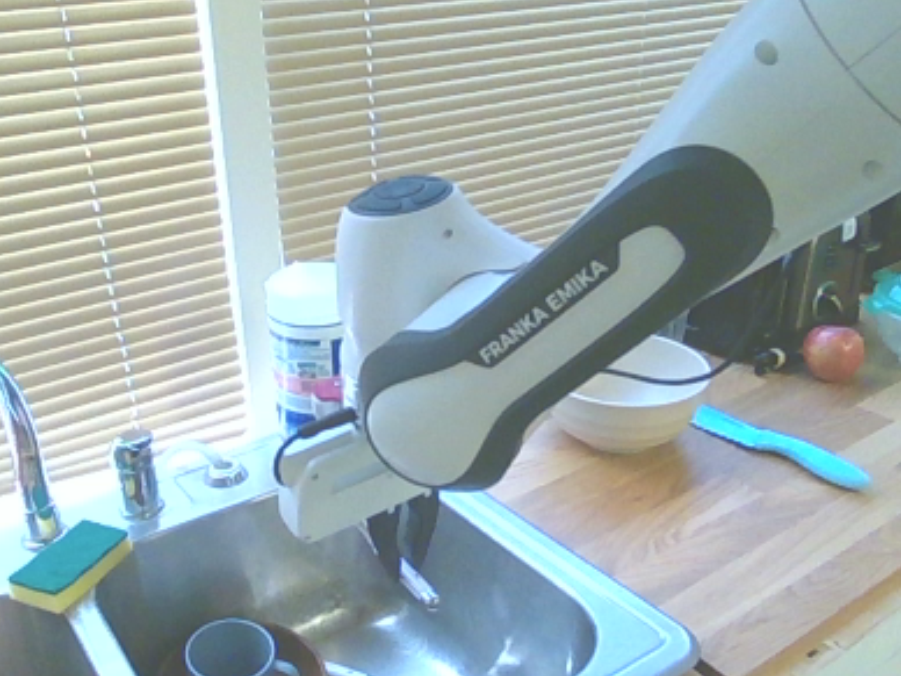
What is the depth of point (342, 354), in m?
0.647
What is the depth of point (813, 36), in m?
0.378
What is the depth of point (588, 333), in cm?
44.1
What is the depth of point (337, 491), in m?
0.667
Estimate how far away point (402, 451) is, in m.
0.516
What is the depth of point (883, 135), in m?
0.382
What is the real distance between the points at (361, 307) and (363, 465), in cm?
13.6
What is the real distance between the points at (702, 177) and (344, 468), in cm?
34.8
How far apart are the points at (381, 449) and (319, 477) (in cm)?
5.2
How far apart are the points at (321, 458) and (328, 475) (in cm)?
1.7
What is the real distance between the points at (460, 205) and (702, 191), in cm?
20.2
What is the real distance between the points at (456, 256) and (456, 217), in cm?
2.4
